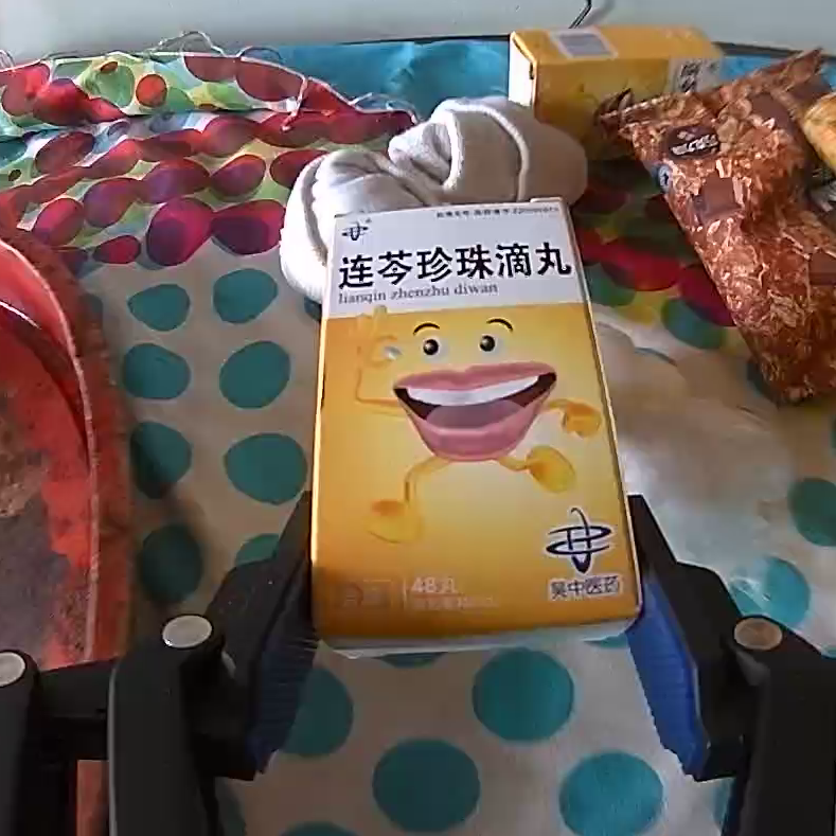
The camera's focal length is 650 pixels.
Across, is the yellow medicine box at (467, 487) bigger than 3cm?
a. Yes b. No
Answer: a
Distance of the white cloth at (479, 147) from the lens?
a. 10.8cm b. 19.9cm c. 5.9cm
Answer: b
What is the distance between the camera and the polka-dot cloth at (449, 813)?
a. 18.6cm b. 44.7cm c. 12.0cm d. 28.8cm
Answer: c
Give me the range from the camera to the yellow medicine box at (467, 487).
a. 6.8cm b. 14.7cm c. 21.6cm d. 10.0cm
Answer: d
